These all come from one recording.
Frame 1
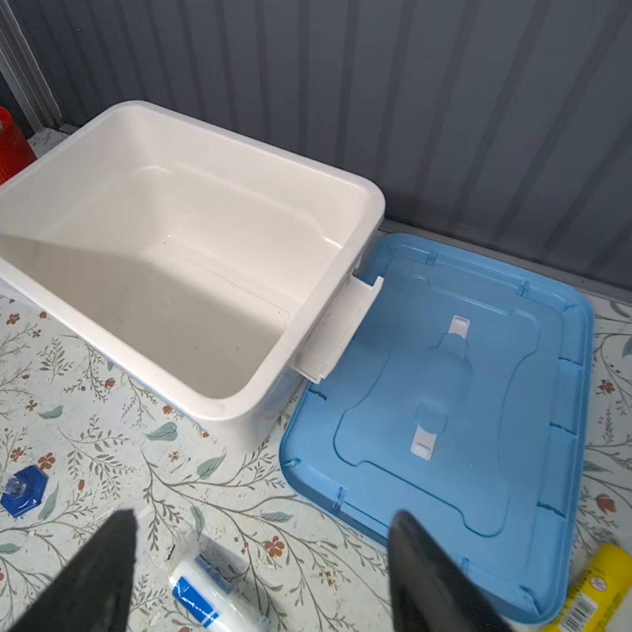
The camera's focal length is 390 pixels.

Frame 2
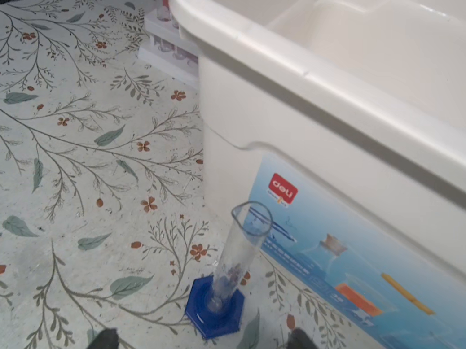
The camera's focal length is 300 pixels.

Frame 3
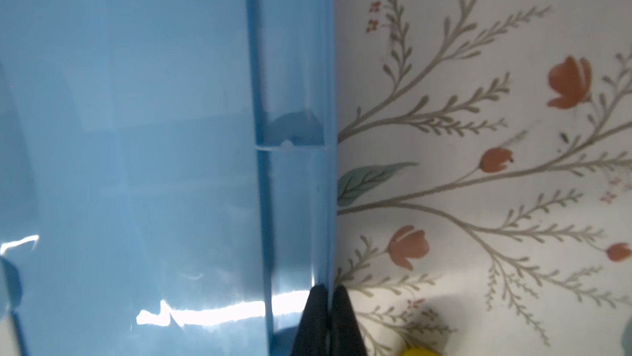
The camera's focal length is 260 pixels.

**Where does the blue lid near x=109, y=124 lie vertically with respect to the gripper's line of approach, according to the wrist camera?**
5.6 cm up

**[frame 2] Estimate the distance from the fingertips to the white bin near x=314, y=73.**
9.1 cm

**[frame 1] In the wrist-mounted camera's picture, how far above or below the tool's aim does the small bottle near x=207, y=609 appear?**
23.8 cm down

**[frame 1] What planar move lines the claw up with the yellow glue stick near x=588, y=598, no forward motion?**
24.4 cm right, then 22.1 cm down

